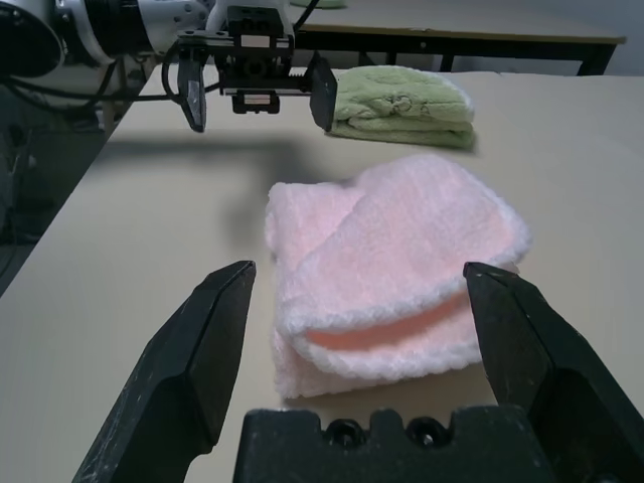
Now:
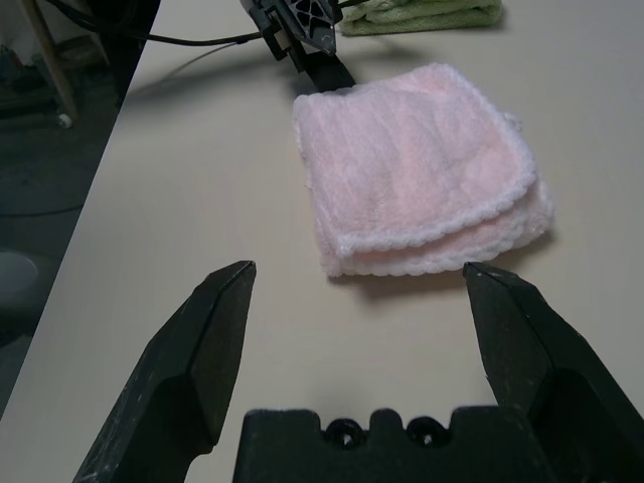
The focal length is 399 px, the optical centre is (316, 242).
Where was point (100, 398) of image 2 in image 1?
out of view
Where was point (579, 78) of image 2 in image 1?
[542, 210]
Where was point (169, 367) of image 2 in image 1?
on the gripper
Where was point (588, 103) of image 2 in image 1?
[551, 235]
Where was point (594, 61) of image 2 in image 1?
[554, 196]
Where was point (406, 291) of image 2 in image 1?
hidden
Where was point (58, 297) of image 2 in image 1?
out of view
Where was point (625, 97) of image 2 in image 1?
[583, 234]
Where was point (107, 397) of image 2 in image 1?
out of view
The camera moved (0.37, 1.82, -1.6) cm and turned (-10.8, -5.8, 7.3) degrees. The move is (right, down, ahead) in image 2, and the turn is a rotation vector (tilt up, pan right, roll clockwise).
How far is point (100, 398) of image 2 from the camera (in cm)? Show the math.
In image 1: out of view, so can't triangulate
Estimated depth: about 16.9 cm
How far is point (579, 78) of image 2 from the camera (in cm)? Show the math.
In image 1: (542, 210)
Lens distortion: small
Corrected for the turn = (542, 210) rotated by (10.8, 5.8, -7.3) degrees = (598, 92)
Disparity in x = 598 - 579 = 19 px
Pixels from centre = 598 - 316 = 282 px
Depth = (focal length * move right - pixels from centre * move ahead) / disparity = (399 * 0.37 - 282 * (-1.6)) / 19 = (147.63 - (-451.2)) / 19 = 598.83 / 19 = 31.5 cm
